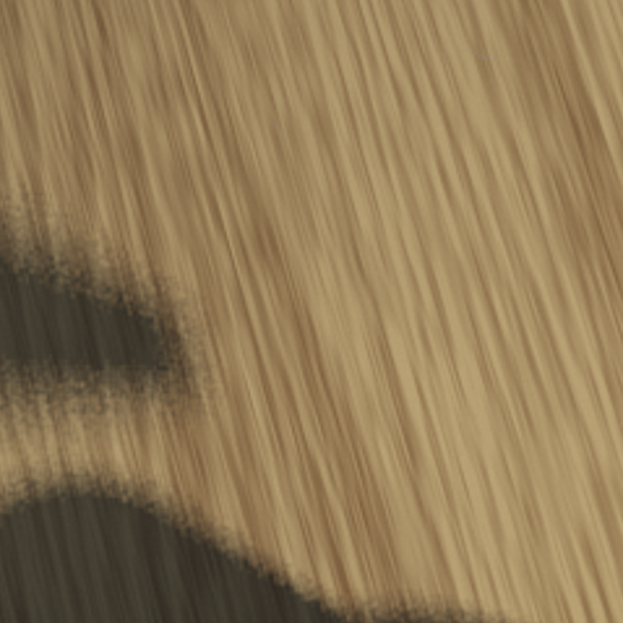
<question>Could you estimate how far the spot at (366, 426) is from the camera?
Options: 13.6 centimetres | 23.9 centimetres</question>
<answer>23.9 centimetres</answer>
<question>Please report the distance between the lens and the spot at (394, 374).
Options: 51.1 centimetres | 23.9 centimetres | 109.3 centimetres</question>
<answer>23.9 centimetres</answer>
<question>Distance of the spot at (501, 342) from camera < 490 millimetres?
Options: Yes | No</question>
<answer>Yes</answer>
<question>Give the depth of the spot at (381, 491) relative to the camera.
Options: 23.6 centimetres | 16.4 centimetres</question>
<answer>23.6 centimetres</answer>
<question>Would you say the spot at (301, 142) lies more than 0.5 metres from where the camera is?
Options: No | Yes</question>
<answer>No</answer>
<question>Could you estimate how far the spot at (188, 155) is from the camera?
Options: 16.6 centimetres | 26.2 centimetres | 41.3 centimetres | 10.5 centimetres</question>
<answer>26.2 centimetres</answer>
